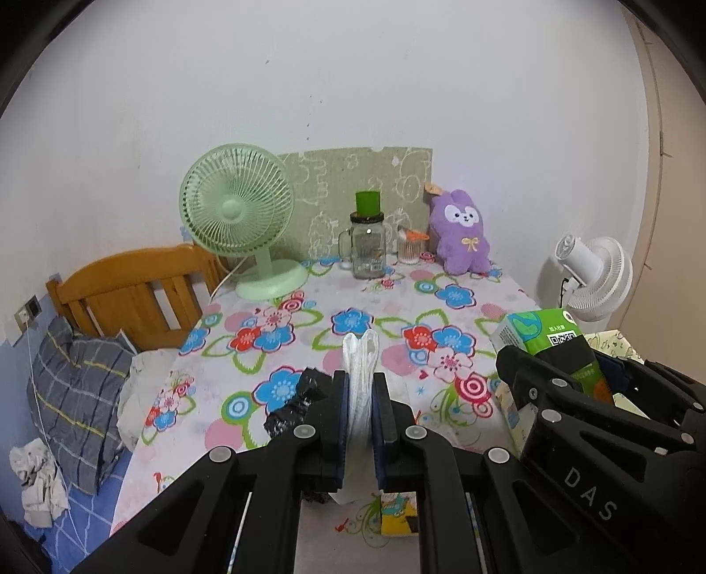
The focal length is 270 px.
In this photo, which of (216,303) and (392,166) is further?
(392,166)

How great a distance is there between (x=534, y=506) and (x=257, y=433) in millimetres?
314

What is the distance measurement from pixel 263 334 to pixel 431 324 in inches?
11.41

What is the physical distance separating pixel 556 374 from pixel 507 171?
2.415ft

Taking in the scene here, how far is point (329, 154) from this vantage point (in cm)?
56.5

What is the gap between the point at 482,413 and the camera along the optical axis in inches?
11.59

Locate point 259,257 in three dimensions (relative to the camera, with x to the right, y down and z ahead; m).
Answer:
(-0.212, -0.112, 0.562)

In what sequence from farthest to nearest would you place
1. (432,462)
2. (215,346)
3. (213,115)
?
1. (213,115)
2. (215,346)
3. (432,462)

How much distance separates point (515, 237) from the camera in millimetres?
710

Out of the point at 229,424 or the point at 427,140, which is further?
the point at 427,140

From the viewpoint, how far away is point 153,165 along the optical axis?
1.626 ft

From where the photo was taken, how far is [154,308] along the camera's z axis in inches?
27.68

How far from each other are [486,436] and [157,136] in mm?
916

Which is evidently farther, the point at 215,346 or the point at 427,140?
the point at 427,140

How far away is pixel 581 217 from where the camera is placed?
67.3cm

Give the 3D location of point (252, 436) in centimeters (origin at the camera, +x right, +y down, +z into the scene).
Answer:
(-12.5, 15.5, 28.7)

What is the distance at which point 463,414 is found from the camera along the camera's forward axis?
0.975 ft

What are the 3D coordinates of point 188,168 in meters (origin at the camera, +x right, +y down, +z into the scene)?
(-0.425, -0.355, 0.525)

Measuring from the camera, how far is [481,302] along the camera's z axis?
1.619 ft

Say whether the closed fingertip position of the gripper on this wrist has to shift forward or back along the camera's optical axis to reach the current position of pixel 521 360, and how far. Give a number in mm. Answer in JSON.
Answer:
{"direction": "back", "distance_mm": 22}

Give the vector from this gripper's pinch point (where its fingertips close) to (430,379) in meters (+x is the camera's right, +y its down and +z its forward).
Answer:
(0.102, 0.061, 0.220)

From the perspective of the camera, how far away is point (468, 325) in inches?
17.29

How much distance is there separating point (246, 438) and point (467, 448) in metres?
0.259

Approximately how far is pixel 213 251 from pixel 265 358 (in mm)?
234

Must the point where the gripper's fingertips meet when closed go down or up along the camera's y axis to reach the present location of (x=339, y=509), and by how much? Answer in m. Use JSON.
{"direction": "down", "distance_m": 0.162}

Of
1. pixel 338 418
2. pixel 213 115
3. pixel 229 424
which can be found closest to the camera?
pixel 338 418

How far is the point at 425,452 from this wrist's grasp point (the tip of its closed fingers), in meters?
0.068
